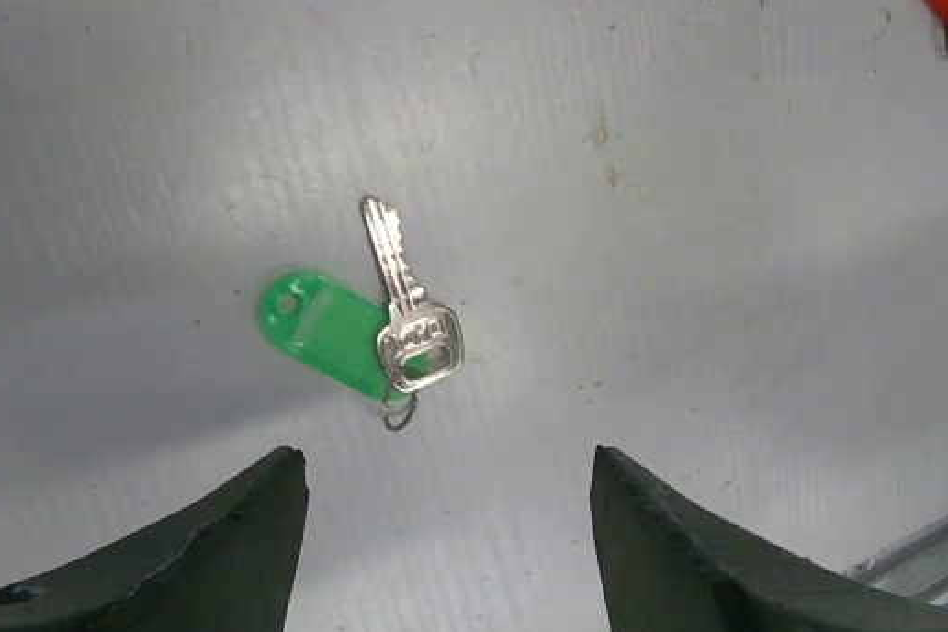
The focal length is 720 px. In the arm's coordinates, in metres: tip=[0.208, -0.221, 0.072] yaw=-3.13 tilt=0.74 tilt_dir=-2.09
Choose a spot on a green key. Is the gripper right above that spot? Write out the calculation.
Green key: at (362, 327)
Spot straight below the gripper: (372, 392)
Gap right in the picture: about -0.003 m
Gap up in the picture: about 0.018 m
Picture right, in the arm's axes = (cos(yaw), sin(yaw)) = (cos(-3.13), sin(-3.13)) = (-1.000, -0.012)
Picture up, in the arm's axes = (-sin(yaw), cos(yaw)) = (0.012, -1.000)
Move = gap right * picture right + gap up * picture up = -0.003 * (-1.000, -0.012) + 0.018 * (0.012, -1.000) = (0.003, -0.018) m
Goal = tip + move = (0.208, -0.221) + (0.003, -0.018) = (0.211, -0.239) m
Distance to move = sqrt(0.003^2 + (-0.018)^2) = 0.018 m
Lined up (within 0.02 m)? 0.018 < 0.02, so yes
